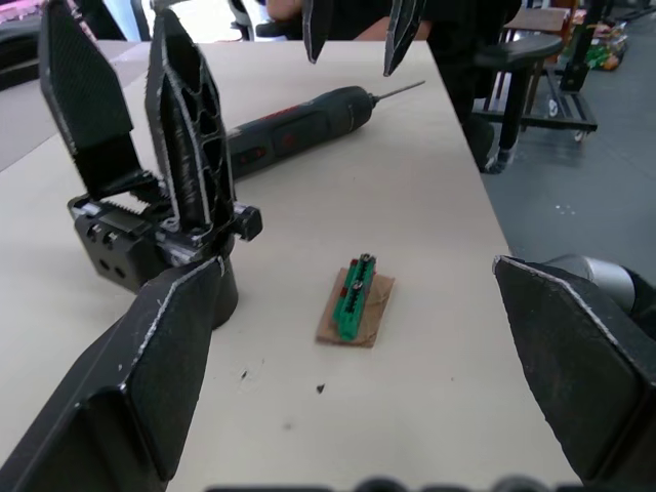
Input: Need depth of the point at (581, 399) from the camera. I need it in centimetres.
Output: About 6.8 centimetres from the camera.
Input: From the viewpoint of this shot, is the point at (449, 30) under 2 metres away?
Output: yes
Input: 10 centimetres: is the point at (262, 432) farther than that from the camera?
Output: yes
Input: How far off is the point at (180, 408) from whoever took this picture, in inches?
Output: It's about 2.9 inches away.
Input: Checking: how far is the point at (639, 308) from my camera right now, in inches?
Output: It's 14.2 inches away.
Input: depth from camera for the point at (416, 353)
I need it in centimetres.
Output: About 18.3 centimetres.
